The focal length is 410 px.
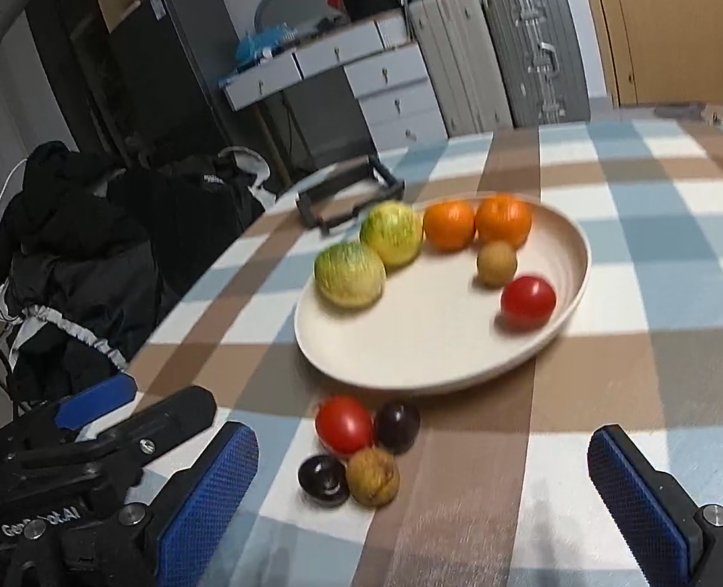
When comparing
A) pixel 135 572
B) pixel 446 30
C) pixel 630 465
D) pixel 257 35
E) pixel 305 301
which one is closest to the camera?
pixel 135 572

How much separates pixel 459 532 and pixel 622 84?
302.5 cm

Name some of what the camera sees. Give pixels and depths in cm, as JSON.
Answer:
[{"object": "brown kiwi", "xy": [372, 477], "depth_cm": 17.5}, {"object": "red tomato", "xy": [527, 301], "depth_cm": 22.0}, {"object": "dark plum", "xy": [397, 426], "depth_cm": 19.9}, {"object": "cream plate", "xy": [403, 351], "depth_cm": 26.4}]

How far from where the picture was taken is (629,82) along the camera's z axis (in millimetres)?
2057

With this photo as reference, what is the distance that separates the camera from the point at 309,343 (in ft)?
0.901

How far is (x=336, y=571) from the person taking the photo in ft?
0.531

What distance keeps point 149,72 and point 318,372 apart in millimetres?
2763

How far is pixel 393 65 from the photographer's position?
1801 millimetres

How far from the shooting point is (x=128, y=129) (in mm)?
2466

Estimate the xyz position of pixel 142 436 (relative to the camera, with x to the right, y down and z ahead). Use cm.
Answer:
(-7.9, 4.8, 12.0)

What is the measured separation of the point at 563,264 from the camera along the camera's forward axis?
0.858 feet

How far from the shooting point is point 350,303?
30.4 cm

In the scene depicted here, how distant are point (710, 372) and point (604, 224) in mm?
171

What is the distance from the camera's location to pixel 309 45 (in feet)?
6.045

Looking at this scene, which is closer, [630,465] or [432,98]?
[630,465]

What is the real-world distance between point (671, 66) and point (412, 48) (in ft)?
6.279

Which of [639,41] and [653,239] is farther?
[639,41]

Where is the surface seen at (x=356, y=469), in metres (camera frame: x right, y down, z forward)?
(-0.004, 0.083, 0.180)
